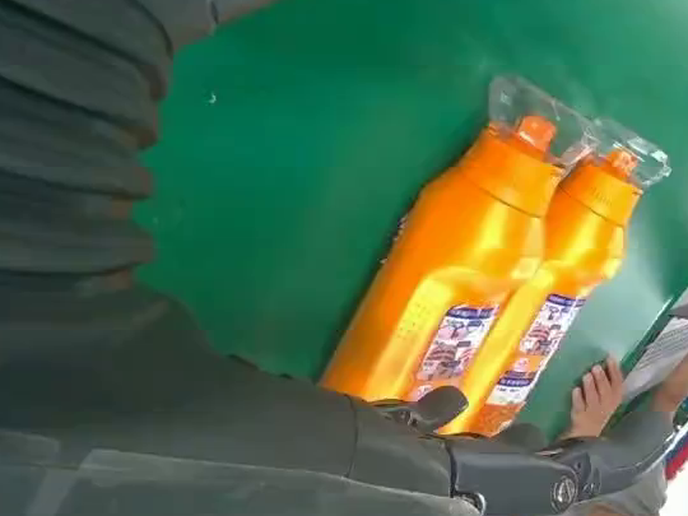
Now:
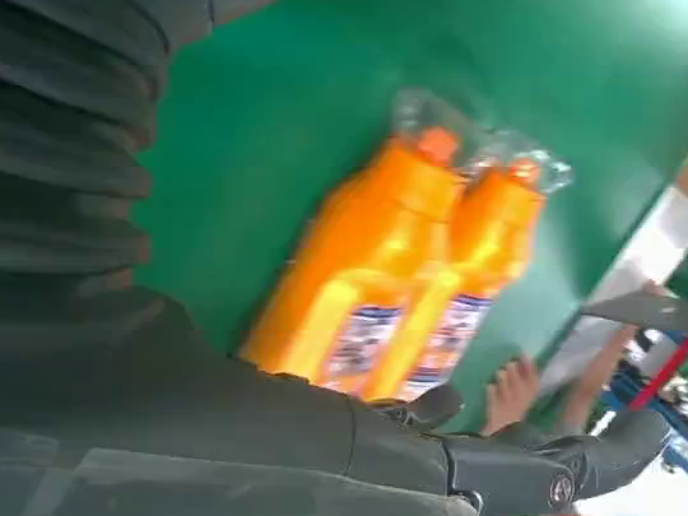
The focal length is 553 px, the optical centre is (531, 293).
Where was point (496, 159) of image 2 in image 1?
[592, 149]
